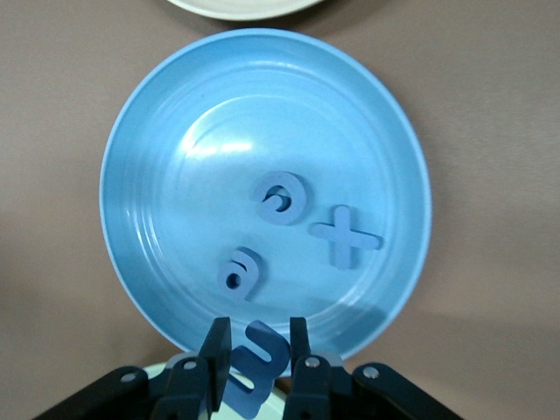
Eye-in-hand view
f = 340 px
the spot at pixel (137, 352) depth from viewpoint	25.7 centimetres.
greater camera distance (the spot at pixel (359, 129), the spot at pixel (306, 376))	The spot at pixel (359, 129).
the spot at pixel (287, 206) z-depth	20.1 centimetres.
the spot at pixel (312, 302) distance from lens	20.4 centimetres.
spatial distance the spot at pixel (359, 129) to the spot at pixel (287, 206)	5.9 centimetres.
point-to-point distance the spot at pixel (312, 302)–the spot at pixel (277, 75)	13.4 centimetres.
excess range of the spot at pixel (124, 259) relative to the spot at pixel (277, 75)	3.1 centimetres.
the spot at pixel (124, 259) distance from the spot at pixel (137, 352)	8.4 centimetres.
